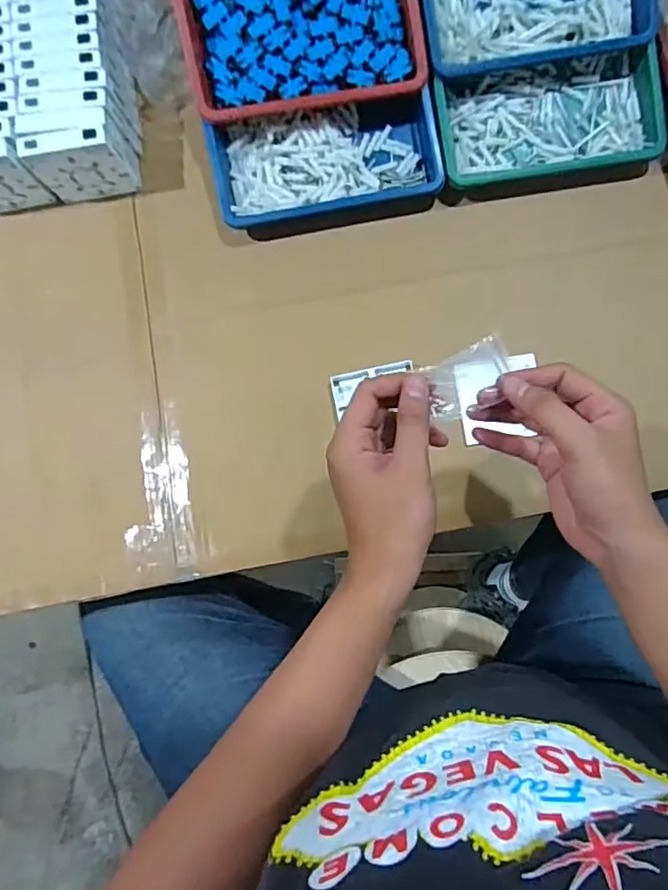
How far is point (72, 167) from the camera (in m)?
0.597
